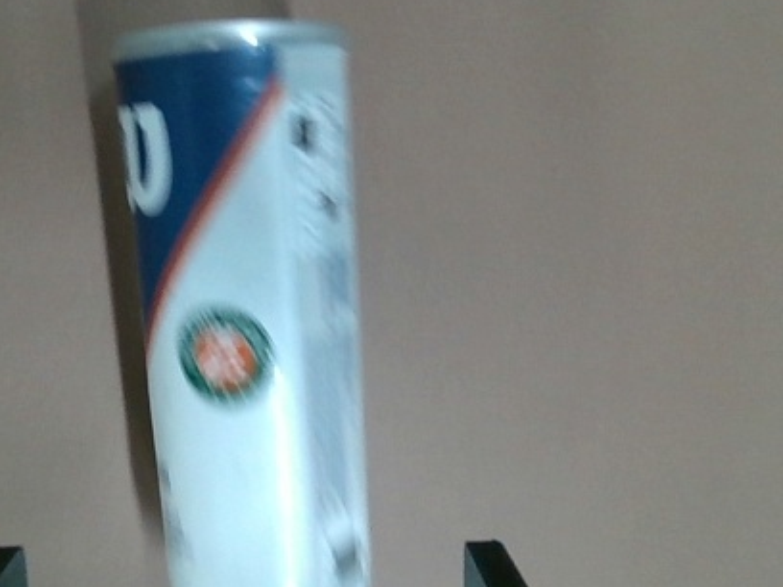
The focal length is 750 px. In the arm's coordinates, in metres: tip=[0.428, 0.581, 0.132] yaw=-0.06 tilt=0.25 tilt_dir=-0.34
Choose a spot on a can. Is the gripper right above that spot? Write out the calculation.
Can: pixel (242, 396)
Going straight down, the gripper lands at: (203, 431)
Gap right in the image ≈ 0.012 m
Gap up in the image ≈ 0.012 m
Image right, in the arm's axes = (cos(yaw), sin(yaw)) = (cos(-0.06), sin(-0.06)) = (0.998, -0.060)
Image up, in the arm's axes = (-sin(yaw), cos(yaw)) = (0.060, 0.998)
Move = gap right × image right + gap up × image up = 0.012 × (0.998, -0.060) + 0.012 × (0.060, 0.998) = (0.013, 0.011) m
New position = tip + move = (0.428, 0.581) + (0.013, 0.011) = (0.441, 0.592) m
Distance to move = √(0.013² + 0.011²) = 0.017 m
Lined up (within 0.02 m)? 0.017 < 0.02, so yes
